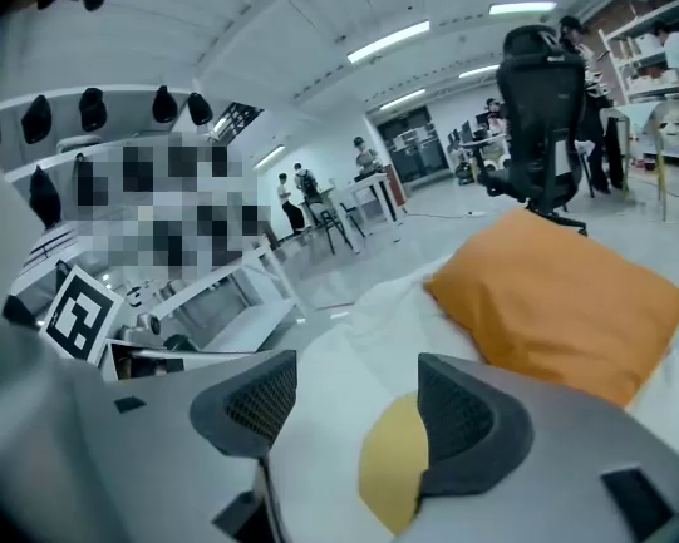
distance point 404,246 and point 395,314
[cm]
Estimated: 140.9 cm.

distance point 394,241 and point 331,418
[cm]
Estimated: 192.7 cm.

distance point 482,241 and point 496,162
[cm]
Estimated: 336.5 cm.

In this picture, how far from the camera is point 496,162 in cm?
Somewhere near 224.4 cm.

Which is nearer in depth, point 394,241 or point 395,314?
It's point 395,314.

